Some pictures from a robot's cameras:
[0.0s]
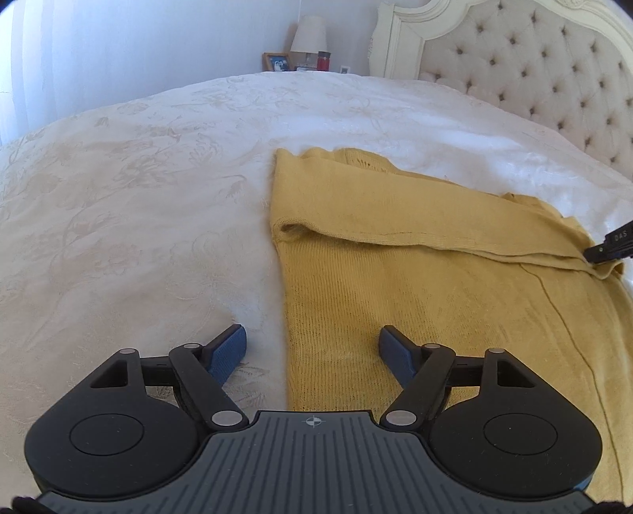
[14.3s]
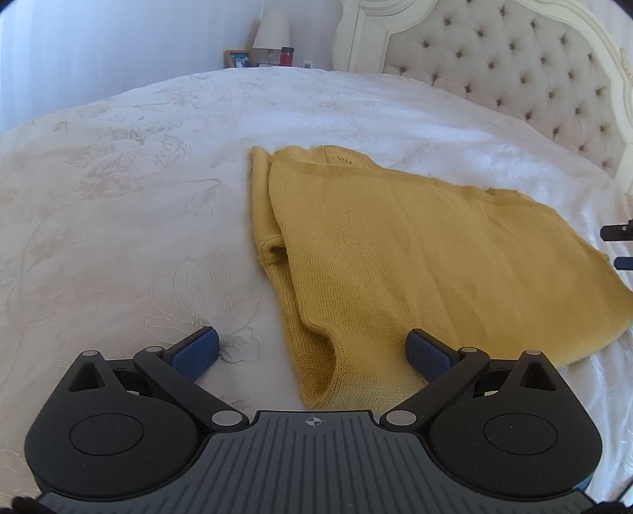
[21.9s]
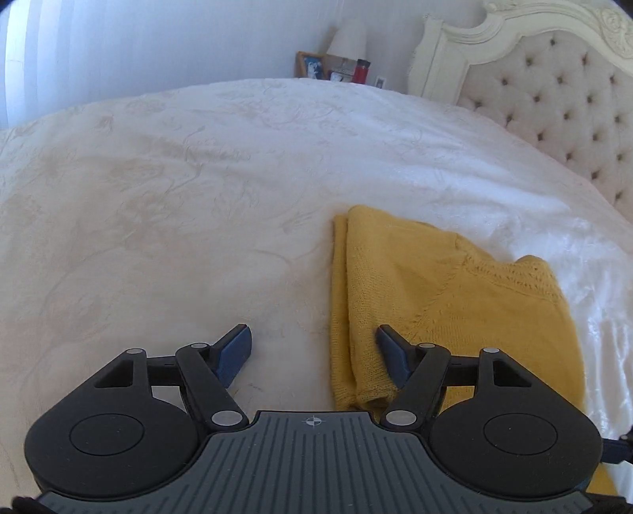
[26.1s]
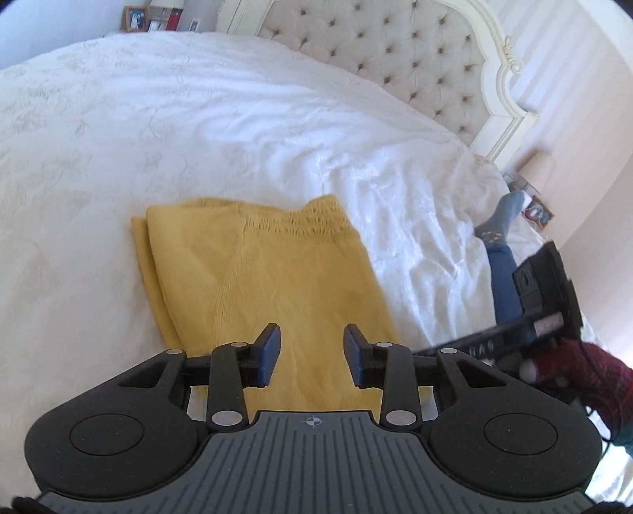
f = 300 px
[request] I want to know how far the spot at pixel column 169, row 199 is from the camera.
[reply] Roughly 26.6 cm.
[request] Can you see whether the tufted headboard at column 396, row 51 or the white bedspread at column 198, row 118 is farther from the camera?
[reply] The tufted headboard.
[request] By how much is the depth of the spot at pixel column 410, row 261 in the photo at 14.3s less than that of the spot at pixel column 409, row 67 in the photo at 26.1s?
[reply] 99.9 cm.
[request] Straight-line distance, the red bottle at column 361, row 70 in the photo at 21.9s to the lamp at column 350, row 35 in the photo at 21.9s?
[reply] Roughly 32.2 cm.
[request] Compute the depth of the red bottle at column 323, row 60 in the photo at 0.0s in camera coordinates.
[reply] Roughly 116.4 cm.
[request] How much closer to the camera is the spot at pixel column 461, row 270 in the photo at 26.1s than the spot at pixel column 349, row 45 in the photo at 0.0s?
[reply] 89.8 cm.
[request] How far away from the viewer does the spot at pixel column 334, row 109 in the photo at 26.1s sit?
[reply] Roughly 69.6 cm.
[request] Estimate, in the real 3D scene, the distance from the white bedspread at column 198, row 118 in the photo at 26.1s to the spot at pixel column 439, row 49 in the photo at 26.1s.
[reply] Roughly 136.4 cm.
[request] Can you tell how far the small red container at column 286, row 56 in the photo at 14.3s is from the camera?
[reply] Roughly 112.9 cm.
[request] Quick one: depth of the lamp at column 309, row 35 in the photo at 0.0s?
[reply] Roughly 125.2 cm.
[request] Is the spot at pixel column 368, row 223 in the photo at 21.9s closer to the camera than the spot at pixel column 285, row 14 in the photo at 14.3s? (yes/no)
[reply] Yes.
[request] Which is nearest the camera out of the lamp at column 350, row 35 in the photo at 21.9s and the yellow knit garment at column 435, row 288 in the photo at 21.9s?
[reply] The yellow knit garment.
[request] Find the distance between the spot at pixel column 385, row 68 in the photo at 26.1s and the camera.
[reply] Roughly 121.2 cm.
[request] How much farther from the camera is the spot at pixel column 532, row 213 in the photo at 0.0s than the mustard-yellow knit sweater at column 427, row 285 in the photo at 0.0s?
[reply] Roughly 11.5 cm.
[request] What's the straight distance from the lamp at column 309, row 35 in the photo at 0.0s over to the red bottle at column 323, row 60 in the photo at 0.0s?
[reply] Roughly 29.6 cm.
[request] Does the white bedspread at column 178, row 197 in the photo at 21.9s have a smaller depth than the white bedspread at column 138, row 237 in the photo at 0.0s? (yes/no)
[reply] No.
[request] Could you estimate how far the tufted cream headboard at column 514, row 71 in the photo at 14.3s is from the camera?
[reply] Roughly 86.9 cm.
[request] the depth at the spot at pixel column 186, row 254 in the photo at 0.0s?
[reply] Roughly 17.2 cm.
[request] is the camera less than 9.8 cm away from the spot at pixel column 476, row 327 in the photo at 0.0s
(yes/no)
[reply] No.
